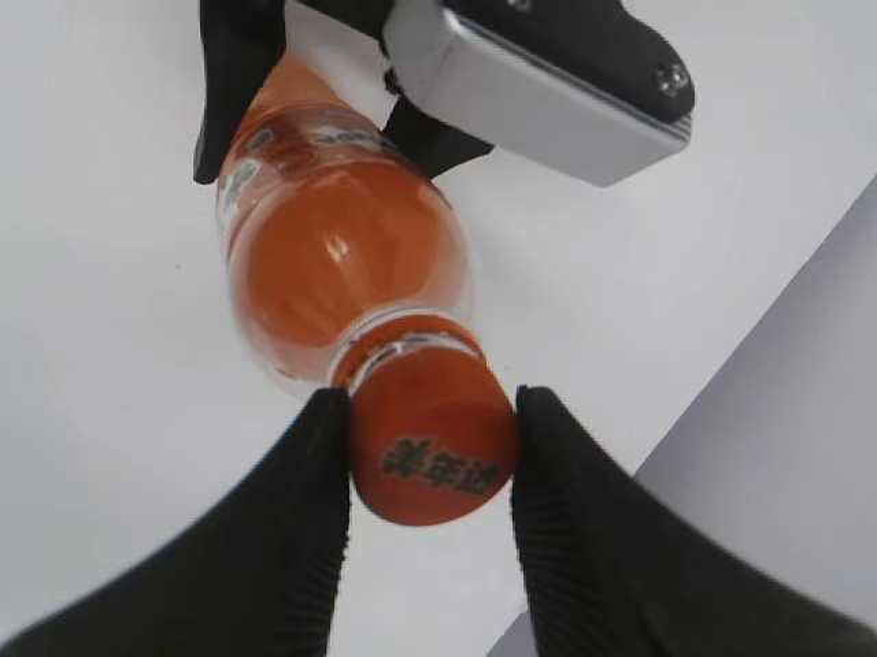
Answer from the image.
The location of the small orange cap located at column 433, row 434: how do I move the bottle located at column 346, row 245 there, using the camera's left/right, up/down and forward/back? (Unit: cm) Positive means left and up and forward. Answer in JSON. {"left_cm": -1.9, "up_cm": -3.3, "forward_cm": -3.5}
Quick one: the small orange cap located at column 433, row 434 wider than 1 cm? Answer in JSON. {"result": true}
